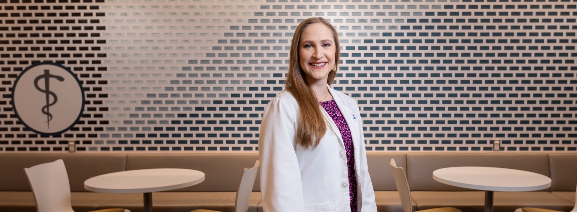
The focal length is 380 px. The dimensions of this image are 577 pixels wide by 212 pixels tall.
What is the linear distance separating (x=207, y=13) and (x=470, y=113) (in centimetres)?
294

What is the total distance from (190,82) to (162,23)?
0.68 meters

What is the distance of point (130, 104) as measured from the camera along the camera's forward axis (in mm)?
4055

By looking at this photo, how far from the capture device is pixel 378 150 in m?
4.04

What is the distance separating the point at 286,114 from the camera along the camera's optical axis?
4.08 ft

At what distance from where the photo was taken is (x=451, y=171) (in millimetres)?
3090

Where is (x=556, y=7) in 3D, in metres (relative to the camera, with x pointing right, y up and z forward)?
(2.73, 1.01, 3.88)

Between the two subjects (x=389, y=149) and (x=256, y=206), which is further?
(x=389, y=149)

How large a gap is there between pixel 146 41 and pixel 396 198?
9.81ft

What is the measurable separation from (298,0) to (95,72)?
7.50 ft

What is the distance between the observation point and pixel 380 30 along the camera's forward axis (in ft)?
12.9

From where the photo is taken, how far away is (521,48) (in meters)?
3.92

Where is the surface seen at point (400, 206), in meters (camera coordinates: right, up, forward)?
(1.01, -0.90, 3.42)

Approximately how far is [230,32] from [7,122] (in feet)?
8.61

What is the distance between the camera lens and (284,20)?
394 cm

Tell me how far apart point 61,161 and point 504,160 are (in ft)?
13.6

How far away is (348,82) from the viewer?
3965 mm

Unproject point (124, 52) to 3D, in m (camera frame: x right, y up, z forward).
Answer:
(-1.73, 0.57, 4.02)

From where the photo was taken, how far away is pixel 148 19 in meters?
4.00

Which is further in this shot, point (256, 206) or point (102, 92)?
point (102, 92)
